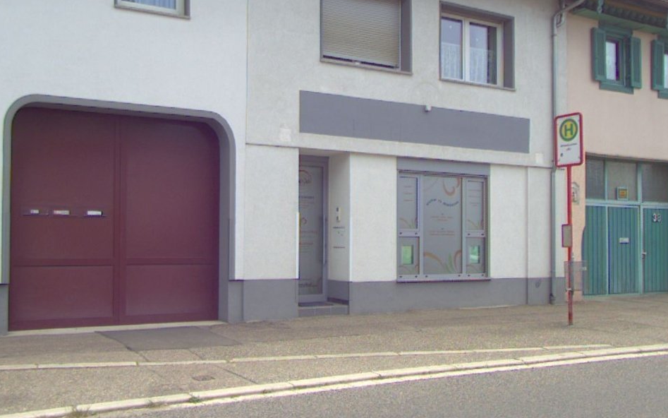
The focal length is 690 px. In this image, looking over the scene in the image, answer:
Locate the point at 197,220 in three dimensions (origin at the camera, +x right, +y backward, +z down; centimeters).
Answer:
(-208, -1039, 17)

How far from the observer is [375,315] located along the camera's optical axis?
10.9m

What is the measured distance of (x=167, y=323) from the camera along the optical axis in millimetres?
9761

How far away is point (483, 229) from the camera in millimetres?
13308

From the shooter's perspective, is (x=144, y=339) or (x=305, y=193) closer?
(x=144, y=339)

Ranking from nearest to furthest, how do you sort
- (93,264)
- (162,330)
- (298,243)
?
(162,330) → (93,264) → (298,243)

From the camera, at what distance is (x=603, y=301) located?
13701mm

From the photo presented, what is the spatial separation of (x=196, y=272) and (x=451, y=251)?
16.1ft

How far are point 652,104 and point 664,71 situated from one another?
145 cm

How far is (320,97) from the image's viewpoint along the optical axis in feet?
36.9

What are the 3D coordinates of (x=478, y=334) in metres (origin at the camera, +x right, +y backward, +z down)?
(1.88, -9.38, 1.59)

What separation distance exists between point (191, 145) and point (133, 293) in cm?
230

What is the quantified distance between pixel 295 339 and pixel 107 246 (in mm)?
3130

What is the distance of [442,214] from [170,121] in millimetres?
5282

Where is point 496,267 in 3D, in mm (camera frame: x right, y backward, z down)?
(3026, -13471, 1074)

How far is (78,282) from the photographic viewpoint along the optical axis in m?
9.35

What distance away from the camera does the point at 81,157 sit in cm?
944

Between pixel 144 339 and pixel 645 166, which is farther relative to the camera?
pixel 645 166

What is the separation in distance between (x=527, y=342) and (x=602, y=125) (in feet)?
25.9

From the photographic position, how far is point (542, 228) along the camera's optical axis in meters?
14.1

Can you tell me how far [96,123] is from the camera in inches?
377

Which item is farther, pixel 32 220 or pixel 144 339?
pixel 32 220

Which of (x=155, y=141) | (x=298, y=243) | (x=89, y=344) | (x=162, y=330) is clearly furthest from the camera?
(x=298, y=243)
